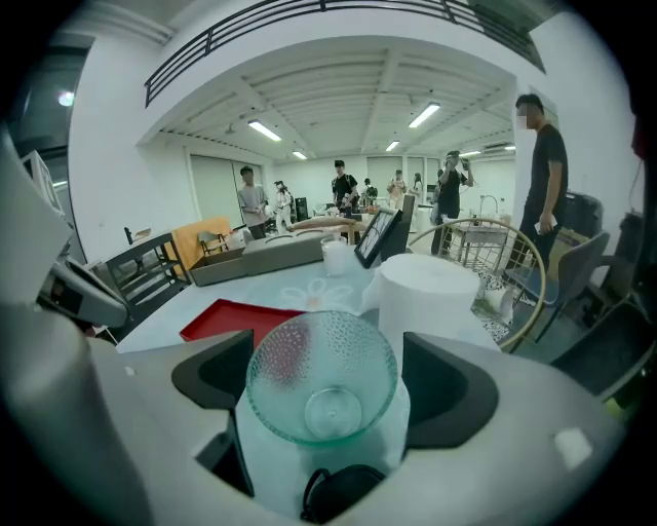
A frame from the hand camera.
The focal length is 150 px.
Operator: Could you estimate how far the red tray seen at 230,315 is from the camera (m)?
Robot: approx. 0.24 meters
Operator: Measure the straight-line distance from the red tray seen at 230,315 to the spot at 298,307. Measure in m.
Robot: approx. 0.12 meters
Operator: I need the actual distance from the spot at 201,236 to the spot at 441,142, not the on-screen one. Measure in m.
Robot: approx. 6.34 meters
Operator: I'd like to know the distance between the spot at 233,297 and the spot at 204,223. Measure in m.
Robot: approx. 3.73 meters
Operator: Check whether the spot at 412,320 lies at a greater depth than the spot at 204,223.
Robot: no
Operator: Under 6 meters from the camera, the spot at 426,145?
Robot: yes
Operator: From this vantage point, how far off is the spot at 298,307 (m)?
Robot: approx. 0.26 meters
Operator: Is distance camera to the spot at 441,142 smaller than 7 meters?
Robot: yes
